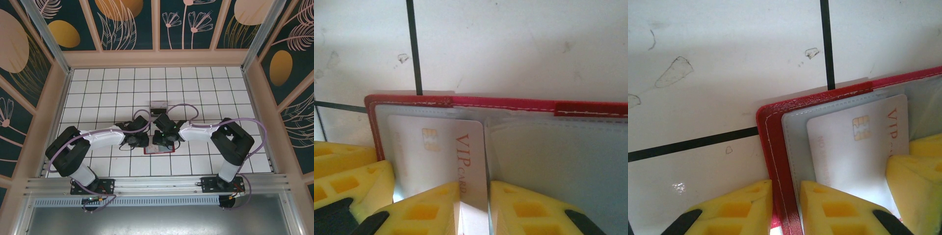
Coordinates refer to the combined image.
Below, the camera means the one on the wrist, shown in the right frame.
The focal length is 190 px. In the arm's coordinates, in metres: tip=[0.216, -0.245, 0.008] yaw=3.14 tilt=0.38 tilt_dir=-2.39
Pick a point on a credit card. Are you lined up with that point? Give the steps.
Credit card: at (849, 152)
Going straight down, the gripper lands at: (786, 189)
Gap right in the image ≈ 0.029 m
Gap up in the image ≈ 0.018 m
Image right, in the arm's axes = (cos(yaw), sin(yaw)) = (cos(3.14), sin(3.14)) = (-1.000, 0.002)
Image up, in the arm's axes = (-sin(yaw), cos(yaw)) = (-0.002, -1.000)
Move = gap right × image right + gap up × image up = 0.029 × (-1.000, 0.002) + 0.018 × (-0.002, -1.000) = (-0.029, -0.018) m
Goal = tip + move = (0.216, -0.245) + (-0.029, -0.018) = (0.187, -0.263) m
Length of the move = √((-0.029)² + (-0.018)²) = 0.034 m
Lined up (within 0.02 m)? 0.034 ≥ 0.02, so no
